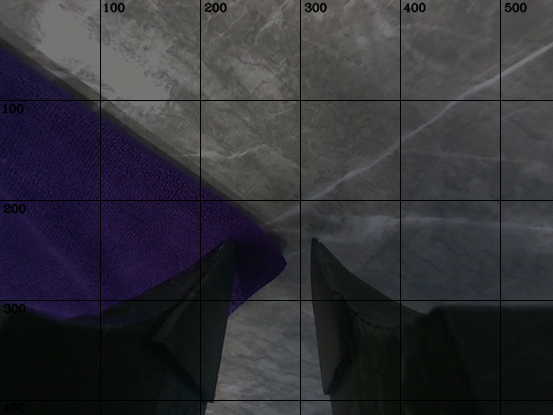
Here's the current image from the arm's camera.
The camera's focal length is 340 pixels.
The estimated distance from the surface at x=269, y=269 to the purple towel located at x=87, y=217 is 3.3 inches.
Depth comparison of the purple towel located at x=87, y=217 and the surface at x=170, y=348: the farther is the purple towel located at x=87, y=217.
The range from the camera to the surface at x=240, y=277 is 6.3 inches.
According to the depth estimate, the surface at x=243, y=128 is 5.1 inches from the camera.
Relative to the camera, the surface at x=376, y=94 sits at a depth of 4.8 inches.
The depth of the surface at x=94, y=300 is 6.7 inches.
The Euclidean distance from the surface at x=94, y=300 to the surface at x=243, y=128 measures 4.7 inches.
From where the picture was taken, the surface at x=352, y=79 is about 4.7 inches away.
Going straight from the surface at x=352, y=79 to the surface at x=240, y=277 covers 3.9 inches.
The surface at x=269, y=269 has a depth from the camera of 6.2 inches.
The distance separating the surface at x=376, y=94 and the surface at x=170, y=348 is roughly 4.1 inches.
